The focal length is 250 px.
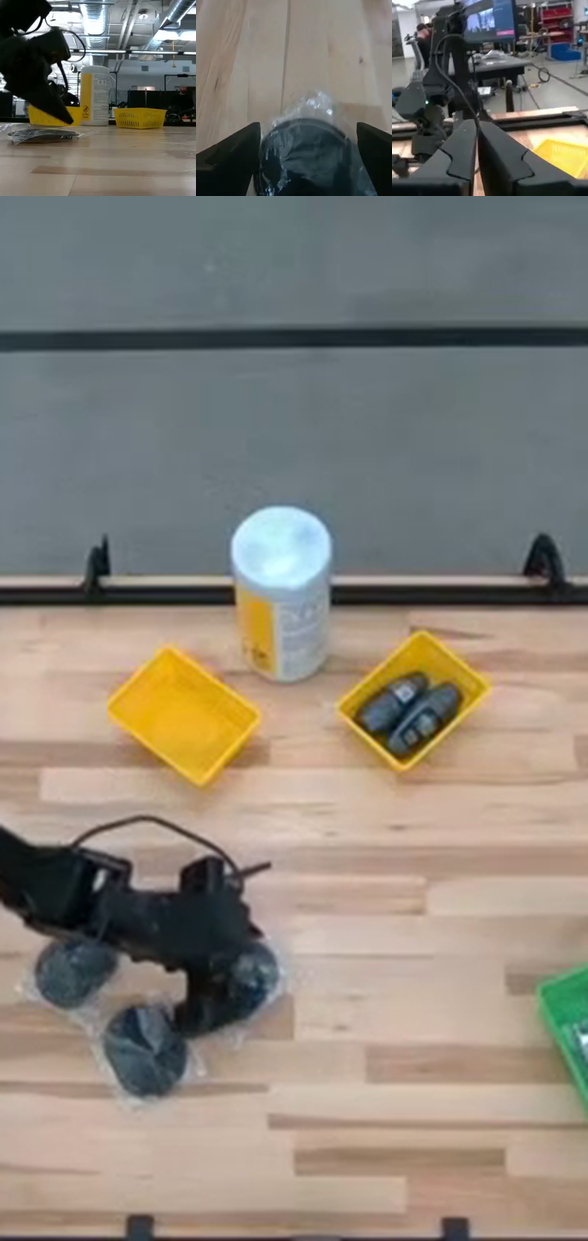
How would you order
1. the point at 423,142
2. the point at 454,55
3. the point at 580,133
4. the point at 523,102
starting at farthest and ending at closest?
the point at 523,102
the point at 580,133
the point at 454,55
the point at 423,142

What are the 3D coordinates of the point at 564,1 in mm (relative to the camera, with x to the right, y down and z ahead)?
(1646, -2186, 5729)

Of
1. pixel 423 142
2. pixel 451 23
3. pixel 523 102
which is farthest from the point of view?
pixel 523 102

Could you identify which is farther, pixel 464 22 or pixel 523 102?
pixel 523 102

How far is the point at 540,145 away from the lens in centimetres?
62.3

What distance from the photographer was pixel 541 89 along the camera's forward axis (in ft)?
15.131

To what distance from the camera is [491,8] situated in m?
1.206

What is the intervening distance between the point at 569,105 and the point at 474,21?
267.8cm

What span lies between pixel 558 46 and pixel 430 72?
5.899 meters

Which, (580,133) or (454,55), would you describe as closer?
(454,55)

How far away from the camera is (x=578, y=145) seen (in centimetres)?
60.7

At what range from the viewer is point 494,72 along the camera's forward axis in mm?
1294

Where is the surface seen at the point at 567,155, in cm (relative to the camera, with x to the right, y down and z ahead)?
(18.0, 13.4, 62.2)

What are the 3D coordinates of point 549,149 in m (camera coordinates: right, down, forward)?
(0.142, 0.126, 0.638)

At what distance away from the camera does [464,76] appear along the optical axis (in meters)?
0.750

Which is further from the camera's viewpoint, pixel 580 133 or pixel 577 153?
pixel 580 133

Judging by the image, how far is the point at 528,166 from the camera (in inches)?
2.67

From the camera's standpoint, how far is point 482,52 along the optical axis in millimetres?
1635

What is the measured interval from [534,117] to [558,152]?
28.4cm

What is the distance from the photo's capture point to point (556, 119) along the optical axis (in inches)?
34.96

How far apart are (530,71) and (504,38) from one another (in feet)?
15.720

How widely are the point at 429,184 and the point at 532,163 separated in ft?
0.133

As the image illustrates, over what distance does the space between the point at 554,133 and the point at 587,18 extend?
560.7cm
